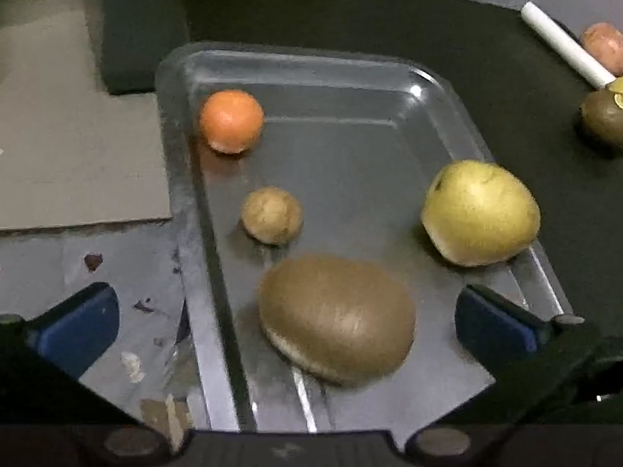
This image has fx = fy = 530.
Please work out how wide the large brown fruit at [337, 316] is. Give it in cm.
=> Roughly 6.4 centimetres.
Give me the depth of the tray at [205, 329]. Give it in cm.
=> Roughly 20.0 centimetres.
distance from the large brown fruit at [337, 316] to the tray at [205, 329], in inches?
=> Roughly 2.1 inches.
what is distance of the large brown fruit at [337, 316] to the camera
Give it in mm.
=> Roughly 192 millimetres.
